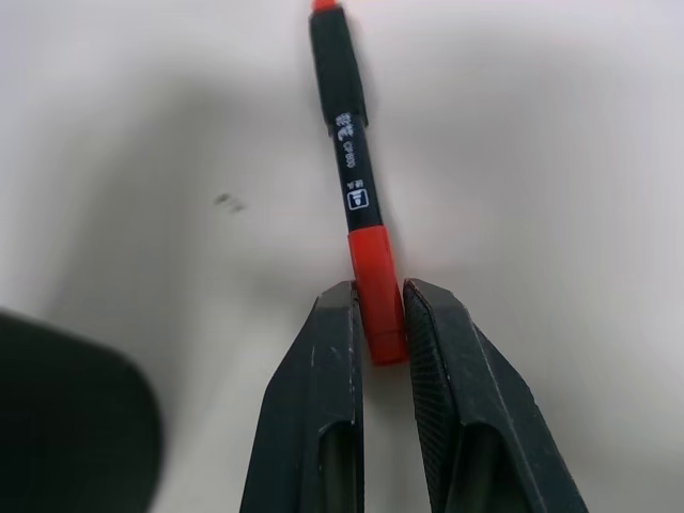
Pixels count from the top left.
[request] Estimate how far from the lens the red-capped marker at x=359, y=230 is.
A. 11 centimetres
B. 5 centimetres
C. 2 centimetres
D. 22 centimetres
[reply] A
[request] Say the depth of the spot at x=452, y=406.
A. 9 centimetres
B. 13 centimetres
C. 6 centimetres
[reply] C
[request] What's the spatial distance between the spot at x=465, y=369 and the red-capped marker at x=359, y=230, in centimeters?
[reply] 5 centimetres
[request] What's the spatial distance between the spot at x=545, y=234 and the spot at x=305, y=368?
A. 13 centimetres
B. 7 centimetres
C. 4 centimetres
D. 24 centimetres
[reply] B
